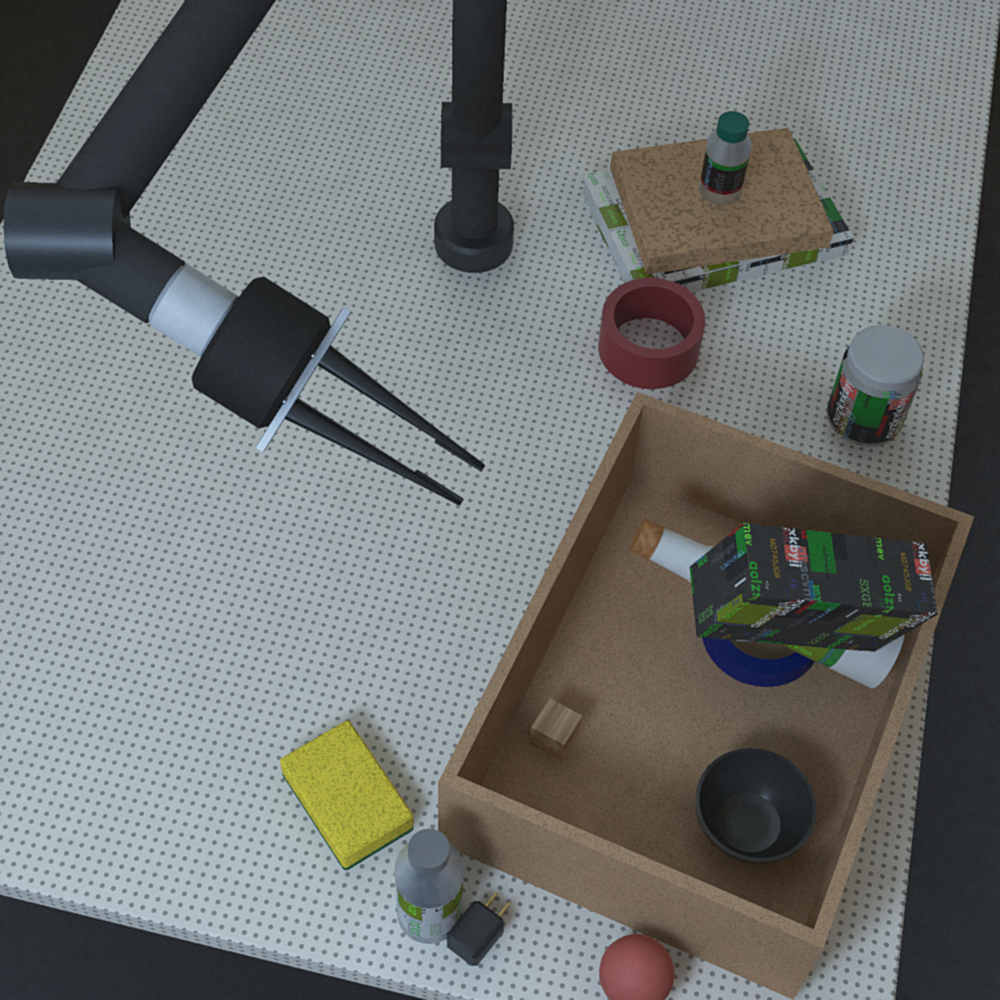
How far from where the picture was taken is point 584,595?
147.6cm

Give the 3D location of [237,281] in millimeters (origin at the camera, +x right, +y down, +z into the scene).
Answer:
(-259, -216, 1665)

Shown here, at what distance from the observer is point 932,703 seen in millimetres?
2119

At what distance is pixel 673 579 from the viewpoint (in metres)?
1.488

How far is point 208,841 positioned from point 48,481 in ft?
1.264

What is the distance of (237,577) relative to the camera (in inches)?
58.24

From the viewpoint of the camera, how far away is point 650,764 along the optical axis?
4.560 feet

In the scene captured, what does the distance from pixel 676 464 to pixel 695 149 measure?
0.392m

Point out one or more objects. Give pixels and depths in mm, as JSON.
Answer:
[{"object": "bottle", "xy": [726, 160], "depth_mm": 1618}]

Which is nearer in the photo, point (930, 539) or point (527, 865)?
point (527, 865)

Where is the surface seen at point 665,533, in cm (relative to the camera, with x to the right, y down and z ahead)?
(13.6, 2.8, 138.7)

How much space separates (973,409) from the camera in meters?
2.375

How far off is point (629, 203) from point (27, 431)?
620 mm

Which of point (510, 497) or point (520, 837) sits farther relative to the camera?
point (510, 497)

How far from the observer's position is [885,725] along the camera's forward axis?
1297mm

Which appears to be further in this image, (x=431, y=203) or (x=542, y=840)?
(x=431, y=203)

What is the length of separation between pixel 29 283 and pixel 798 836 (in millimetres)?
905

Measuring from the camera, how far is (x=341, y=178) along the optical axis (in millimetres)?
1745
